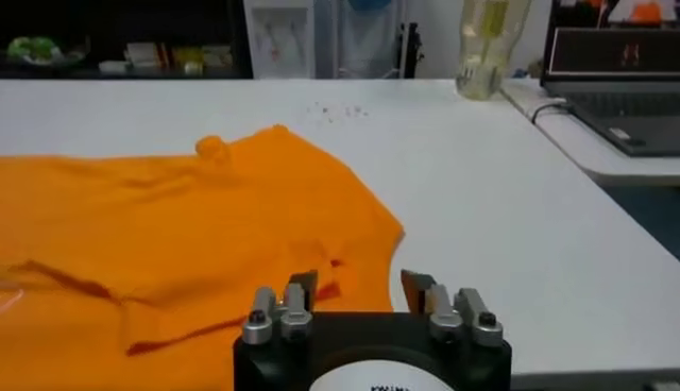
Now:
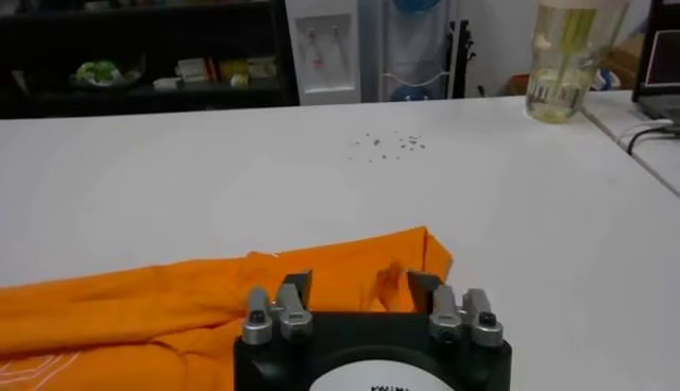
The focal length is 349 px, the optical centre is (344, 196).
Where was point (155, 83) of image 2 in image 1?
[101, 65]
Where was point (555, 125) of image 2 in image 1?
[478, 102]
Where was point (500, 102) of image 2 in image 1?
[435, 83]
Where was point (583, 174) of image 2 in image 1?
[496, 137]
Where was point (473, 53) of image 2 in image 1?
[421, 54]
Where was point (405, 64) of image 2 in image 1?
[359, 60]
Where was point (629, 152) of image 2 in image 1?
[533, 122]
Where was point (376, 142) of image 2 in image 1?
[324, 111]
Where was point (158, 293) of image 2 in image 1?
[119, 223]
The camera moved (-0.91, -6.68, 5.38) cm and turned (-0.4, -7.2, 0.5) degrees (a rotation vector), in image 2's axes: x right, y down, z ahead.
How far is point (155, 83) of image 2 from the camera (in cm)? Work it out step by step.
In image 1: (101, 65)
Lens distortion: small
With the camera's turn undone = (101, 65) rotated by (0.4, 7.2, -0.5) degrees = (160, 74)
Parallax in y = 74 - 83 = -9 px, too small to triangulate
Depth ≈ 182.0 cm
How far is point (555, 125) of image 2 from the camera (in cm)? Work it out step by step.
In image 1: (478, 102)
Lens distortion: small
With the camera's turn undone = (478, 102) rotated by (0.4, 7.2, -0.5) degrees = (531, 92)
Parallax in y = 92 - 125 = -33 px
Pixels from centre = 92 - 196 = -104 px
Depth = (focal length * move down - pixels from centre * move ahead) / parallax = (349 * (-6.68) - (-104) * 5.38) / (-33) = (-2331.32 - (-559.52)) / (-33) = -1771.8 / (-33) = 53.7 cm
